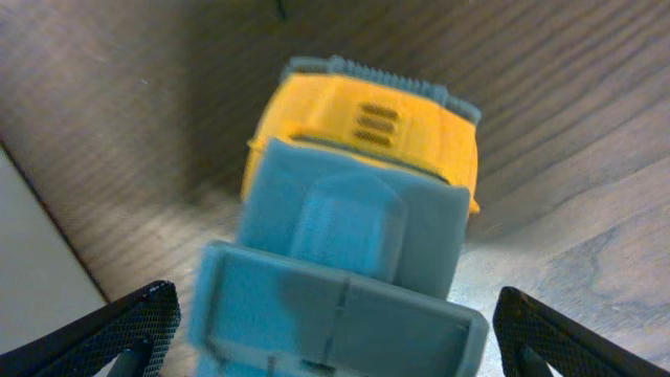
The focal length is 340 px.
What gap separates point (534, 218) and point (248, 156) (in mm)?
106

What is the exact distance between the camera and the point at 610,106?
0.11 meters

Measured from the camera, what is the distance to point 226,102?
0.12 meters

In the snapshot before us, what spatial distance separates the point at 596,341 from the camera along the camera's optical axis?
0.213 feet

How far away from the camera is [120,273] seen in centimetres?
14.0

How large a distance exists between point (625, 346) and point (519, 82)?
10.8cm

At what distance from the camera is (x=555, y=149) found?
11.7 centimetres

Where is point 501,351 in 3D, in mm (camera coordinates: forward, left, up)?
(92, -46, -45)

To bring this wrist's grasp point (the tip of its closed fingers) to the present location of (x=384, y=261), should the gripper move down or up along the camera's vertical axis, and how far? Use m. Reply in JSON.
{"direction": "up", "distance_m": 0.023}

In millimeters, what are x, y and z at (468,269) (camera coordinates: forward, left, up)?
(127, -51, -31)

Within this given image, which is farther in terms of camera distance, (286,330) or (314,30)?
(314,30)

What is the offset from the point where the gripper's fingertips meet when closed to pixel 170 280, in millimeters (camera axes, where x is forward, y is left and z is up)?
(43, 66, -3)

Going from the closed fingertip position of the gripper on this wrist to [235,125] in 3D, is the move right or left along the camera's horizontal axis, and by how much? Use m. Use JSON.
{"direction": "left", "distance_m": 0.035}

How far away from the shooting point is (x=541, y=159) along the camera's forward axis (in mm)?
118

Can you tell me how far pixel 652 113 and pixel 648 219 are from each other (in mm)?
37

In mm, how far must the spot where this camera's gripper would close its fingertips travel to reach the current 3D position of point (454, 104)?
79

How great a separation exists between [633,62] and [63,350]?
0.17 metres

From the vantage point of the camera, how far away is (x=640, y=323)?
4.95 inches

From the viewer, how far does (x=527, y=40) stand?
111 millimetres

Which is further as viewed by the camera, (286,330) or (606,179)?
(606,179)

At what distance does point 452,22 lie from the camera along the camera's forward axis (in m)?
0.11

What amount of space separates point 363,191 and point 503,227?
88 mm

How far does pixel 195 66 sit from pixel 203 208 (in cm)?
5.3

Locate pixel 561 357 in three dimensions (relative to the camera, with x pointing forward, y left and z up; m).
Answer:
(0.069, -0.047, -0.035)
